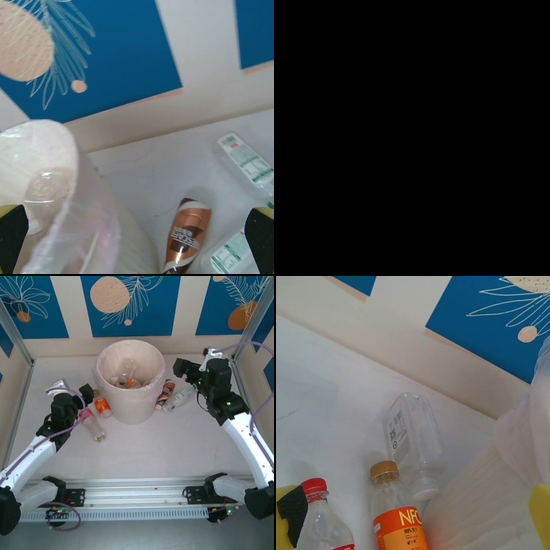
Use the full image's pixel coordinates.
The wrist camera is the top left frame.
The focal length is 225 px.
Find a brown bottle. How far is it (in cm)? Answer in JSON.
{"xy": [185, 231], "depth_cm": 36.9}
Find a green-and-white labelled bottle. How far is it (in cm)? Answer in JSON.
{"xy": [245, 160], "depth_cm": 40.0}
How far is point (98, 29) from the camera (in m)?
0.433
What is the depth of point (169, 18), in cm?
40.9
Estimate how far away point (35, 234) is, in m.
0.403
